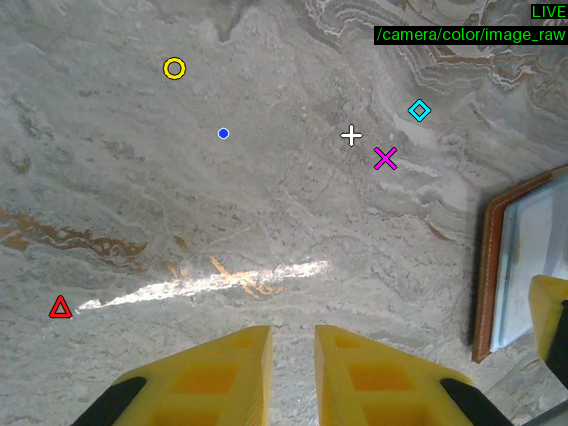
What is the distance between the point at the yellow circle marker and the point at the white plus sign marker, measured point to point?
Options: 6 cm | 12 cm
6 cm
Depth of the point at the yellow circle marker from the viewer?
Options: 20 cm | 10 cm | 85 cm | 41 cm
10 cm
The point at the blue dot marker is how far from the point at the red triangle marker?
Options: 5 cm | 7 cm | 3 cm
7 cm
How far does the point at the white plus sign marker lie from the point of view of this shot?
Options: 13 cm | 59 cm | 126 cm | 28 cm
13 cm
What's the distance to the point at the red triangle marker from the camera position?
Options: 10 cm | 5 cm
10 cm
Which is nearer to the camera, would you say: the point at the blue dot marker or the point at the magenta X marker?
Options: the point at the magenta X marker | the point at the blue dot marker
the point at the blue dot marker
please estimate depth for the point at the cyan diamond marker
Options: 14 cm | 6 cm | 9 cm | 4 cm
14 cm
